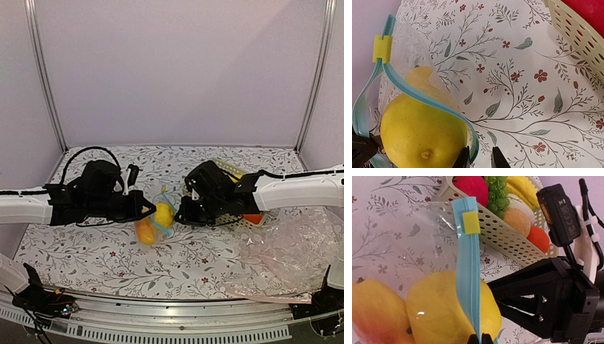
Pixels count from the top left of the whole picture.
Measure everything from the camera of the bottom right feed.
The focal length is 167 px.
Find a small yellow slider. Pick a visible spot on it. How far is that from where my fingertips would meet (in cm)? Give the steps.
Where the fingertips would meet: at (479, 340), depth ≈ 9.4 cm
Small yellow slider: at (470, 222), depth ≈ 9.6 cm
Forward = object depth - fingertip depth = 9.6 - 9.4 = 0.2 cm
Right of the fingertips ≈ -0.5 cm
Down from the fingertips ≈ -7.2 cm
Total distance = √(forward² + right² + down²) = √(0.2² + (-0.5)² + (-7.2)²) = 7.2 cm
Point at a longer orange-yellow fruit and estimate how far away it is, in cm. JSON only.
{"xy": [373, 321], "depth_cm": 12.5}
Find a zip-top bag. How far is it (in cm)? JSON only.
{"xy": [388, 243], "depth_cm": 21.3}
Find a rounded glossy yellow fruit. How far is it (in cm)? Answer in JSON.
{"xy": [447, 316], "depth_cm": 11.5}
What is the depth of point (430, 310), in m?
0.12
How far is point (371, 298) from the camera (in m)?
0.13
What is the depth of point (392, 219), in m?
0.22
